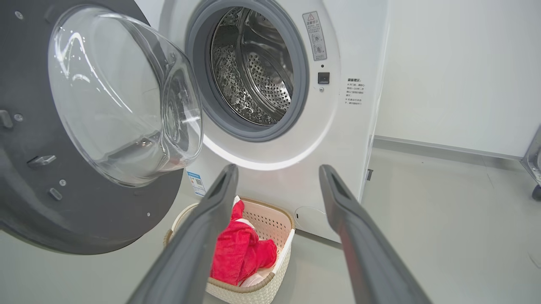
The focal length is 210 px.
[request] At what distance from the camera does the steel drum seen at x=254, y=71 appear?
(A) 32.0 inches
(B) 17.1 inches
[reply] A
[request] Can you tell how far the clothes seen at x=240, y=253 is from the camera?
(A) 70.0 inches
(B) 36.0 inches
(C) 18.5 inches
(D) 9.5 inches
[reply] C
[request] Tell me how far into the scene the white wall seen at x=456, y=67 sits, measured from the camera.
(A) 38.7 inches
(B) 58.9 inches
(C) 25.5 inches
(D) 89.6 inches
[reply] C
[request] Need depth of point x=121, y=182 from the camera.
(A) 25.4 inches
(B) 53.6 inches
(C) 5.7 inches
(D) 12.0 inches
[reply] D
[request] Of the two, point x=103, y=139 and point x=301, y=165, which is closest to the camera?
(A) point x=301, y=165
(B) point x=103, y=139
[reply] B
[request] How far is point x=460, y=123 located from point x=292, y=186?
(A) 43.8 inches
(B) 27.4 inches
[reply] B
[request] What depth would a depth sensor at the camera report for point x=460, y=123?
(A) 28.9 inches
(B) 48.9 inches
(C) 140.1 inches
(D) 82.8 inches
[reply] A
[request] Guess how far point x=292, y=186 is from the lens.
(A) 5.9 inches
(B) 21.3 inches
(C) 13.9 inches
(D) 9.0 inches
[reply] B
